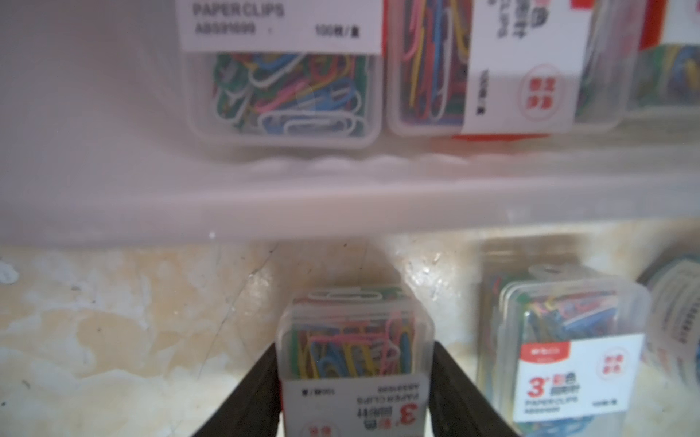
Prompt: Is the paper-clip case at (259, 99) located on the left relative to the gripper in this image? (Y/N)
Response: Y.

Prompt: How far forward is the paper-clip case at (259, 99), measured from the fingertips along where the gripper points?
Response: Around 9 mm.

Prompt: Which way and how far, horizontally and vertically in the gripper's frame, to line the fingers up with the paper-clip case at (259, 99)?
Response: 25 mm to the left and 85 mm up.

